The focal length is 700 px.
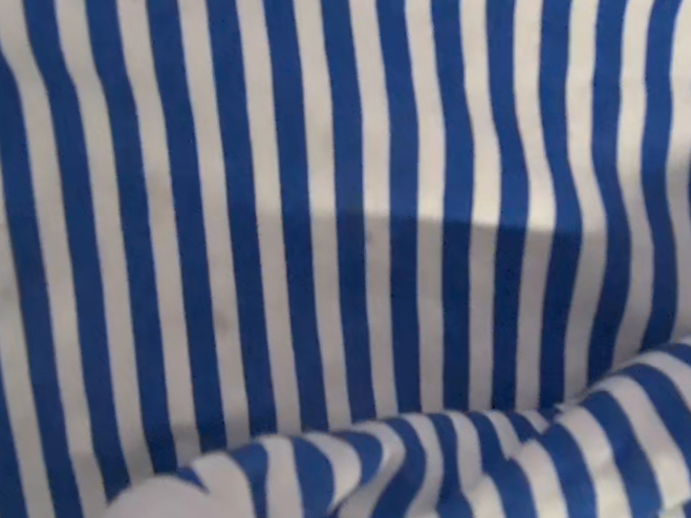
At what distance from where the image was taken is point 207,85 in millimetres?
119

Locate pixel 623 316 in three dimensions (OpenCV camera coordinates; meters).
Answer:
(0.052, 0.010, 0.143)

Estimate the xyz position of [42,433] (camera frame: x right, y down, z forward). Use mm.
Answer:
(-58, 30, 130)

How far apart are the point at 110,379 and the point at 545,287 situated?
8.3cm

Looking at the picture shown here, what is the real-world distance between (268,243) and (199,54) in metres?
0.034

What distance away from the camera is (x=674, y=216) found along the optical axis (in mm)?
140

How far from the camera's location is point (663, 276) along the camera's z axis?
142 mm

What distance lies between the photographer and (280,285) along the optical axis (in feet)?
0.428

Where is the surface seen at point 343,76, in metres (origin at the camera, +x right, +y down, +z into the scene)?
(-0.001, -0.030, 0.122)

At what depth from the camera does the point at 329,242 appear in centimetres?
13.0

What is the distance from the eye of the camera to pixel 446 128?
0.128 metres

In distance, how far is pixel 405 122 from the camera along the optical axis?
12.6 cm

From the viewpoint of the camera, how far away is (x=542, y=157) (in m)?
0.133

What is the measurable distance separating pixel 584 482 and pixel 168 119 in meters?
0.092

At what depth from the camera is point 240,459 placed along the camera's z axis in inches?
4.62

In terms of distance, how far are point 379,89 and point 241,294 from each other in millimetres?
43

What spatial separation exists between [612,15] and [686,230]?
0.135ft
